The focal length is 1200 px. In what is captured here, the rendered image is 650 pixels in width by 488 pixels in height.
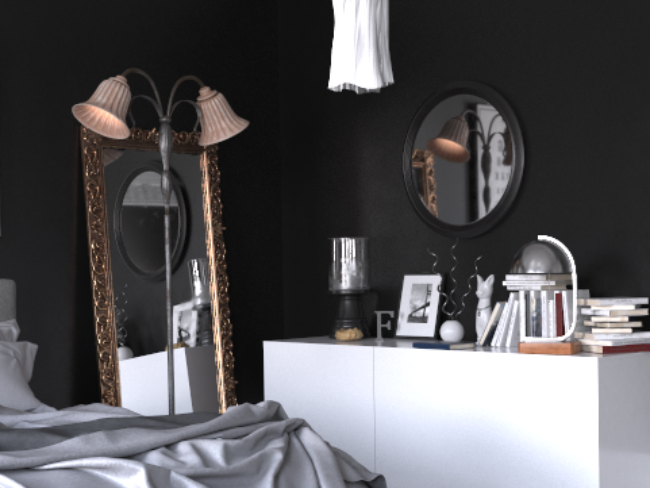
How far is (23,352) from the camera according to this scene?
6215 millimetres

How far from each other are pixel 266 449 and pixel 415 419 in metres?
2.07

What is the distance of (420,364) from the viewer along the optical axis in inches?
252

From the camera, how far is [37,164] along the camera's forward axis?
22.6 feet

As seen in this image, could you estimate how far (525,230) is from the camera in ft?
22.0

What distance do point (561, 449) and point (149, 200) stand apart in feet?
9.85

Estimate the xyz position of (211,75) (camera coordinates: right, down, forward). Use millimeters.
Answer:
(-721, -1078, 7788)

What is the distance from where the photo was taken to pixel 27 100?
22.5 feet

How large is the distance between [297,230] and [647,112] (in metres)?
2.72

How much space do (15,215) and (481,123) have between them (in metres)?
2.68

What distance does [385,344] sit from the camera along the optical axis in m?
6.86

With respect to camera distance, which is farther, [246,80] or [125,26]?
[246,80]

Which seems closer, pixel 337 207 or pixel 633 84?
pixel 633 84

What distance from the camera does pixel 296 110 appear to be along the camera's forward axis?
807 centimetres

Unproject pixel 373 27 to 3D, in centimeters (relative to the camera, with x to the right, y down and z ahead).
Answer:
(14, -61, 342)

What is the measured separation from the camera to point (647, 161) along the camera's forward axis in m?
6.15

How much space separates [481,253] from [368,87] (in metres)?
3.65

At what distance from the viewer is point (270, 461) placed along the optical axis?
4.48 meters

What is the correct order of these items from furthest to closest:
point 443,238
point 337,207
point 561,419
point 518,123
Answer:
point 337,207 → point 443,238 → point 518,123 → point 561,419

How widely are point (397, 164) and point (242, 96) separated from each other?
1227 millimetres

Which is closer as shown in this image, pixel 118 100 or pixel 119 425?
pixel 119 425

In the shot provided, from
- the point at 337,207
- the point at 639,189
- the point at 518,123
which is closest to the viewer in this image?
the point at 639,189

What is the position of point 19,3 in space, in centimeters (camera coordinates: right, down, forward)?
(-169, -133, 685)
